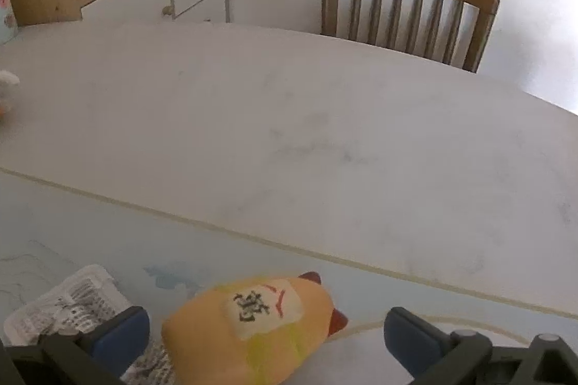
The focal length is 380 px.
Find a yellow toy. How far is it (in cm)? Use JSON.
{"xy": [251, 344], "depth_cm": 13.7}
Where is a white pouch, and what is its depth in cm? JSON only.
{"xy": [70, 308], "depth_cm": 17.4}
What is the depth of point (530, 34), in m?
0.782
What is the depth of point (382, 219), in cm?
23.6
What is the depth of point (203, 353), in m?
0.138
